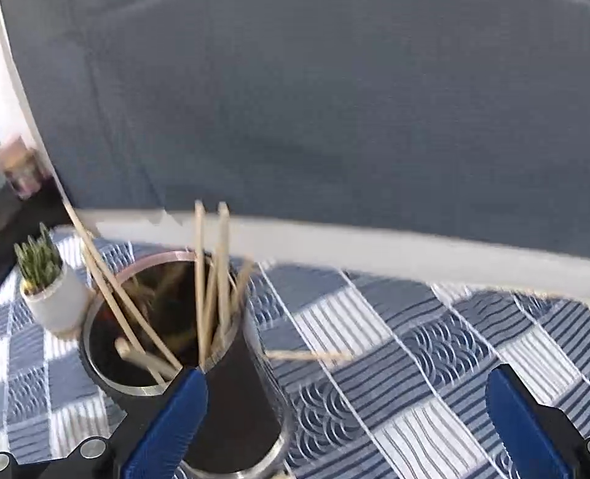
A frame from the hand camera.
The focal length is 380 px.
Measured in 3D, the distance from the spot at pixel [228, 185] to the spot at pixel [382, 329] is 26.8 cm.
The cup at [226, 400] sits 19.4 cm from the camera.
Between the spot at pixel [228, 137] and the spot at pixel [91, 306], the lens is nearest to the spot at pixel [91, 306].
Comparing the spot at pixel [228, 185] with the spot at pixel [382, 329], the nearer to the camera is the spot at pixel [382, 329].
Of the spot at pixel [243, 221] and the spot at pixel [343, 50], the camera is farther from the spot at pixel [243, 221].
